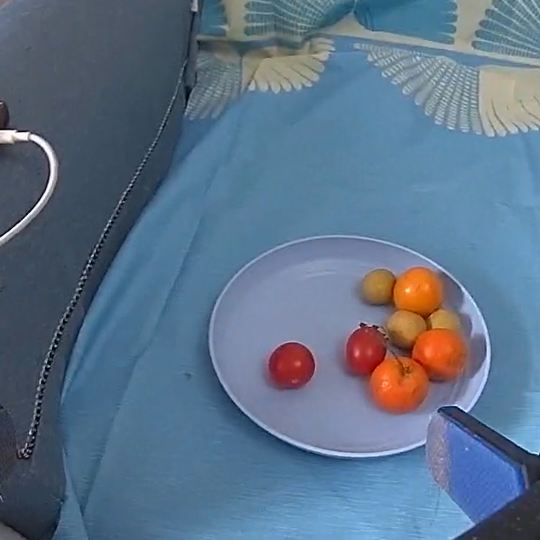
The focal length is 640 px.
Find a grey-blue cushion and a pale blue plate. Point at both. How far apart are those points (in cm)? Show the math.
Grey-blue cushion: at (89, 56), depth ≈ 51.6 cm
Pale blue plate: at (296, 290), depth ≈ 48.0 cm
Gap across the image ≈ 26.1 cm
Depth gap = 51.6 - 48.0 = 3.6 cm
Total distance = √(gap across the image² + depth gap²) = √(26.1² + 3.6²) = 26.3 cm
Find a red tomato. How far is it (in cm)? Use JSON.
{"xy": [292, 359], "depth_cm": 41.4}
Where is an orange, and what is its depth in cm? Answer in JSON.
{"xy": [415, 286], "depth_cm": 44.4}
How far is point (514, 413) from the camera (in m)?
0.40
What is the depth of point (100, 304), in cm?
47.9
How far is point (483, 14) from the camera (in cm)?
68.2
